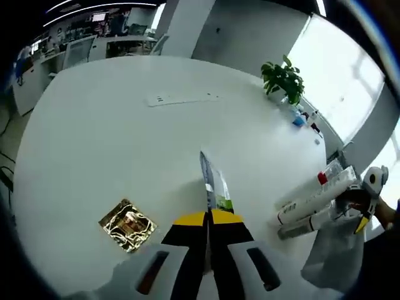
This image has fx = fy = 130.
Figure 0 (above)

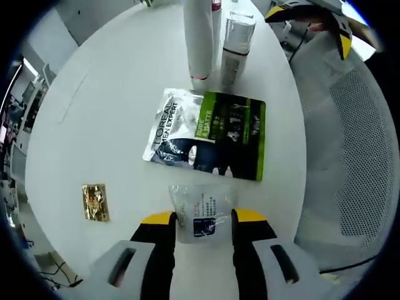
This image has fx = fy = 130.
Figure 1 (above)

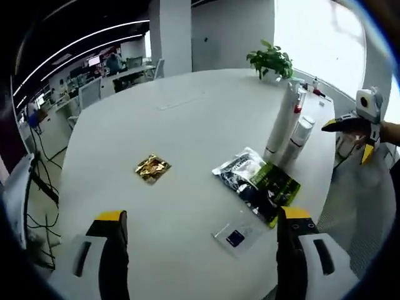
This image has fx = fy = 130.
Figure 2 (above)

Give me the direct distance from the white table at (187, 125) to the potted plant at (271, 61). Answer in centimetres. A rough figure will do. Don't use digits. eighty-five centimetres
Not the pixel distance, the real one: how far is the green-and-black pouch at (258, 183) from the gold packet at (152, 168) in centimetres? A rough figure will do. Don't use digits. twenty-two centimetres
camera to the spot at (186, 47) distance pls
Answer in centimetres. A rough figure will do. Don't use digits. two hundred twenty-eight centimetres
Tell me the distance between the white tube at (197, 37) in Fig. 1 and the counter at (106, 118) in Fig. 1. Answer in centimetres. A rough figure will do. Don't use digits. twenty centimetres
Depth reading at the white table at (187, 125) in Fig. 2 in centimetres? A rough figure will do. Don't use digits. thirty-nine centimetres
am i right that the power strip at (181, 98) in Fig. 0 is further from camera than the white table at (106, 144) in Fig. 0 yep
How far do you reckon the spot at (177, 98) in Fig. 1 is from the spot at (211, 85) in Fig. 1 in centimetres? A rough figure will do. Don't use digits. six centimetres
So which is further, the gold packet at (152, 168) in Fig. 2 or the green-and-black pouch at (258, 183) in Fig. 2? the gold packet
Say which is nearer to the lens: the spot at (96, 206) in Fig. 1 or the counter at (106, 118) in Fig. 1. the spot at (96, 206) in Fig. 1
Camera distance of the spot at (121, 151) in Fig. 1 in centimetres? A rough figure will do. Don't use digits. seventeen centimetres
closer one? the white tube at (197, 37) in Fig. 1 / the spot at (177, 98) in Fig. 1 the white tube at (197, 37) in Fig. 1
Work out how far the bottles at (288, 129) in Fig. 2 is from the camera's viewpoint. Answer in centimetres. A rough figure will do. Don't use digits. twenty-two centimetres
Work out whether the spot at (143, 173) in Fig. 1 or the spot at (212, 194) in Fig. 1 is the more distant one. the spot at (143, 173) in Fig. 1
